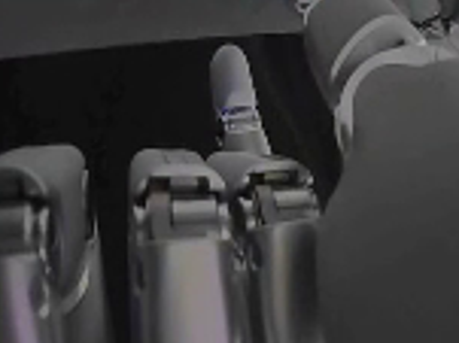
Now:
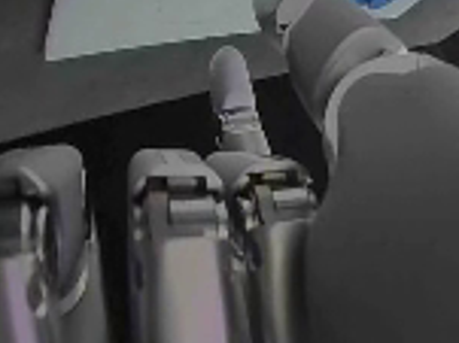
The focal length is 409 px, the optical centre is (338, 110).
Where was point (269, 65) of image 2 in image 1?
[199, 20]
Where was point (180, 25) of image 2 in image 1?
out of view
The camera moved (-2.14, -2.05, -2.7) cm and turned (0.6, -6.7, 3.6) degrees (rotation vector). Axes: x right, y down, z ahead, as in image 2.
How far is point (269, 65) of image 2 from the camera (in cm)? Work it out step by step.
Same point in image 1: (199, 20)
Lens distortion: too large to triangulate
Depth by eye ~ 42.0 cm
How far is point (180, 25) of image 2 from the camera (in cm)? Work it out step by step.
Same point in image 1: out of view, so can't triangulate
Depth by eye ~ 24.8 cm
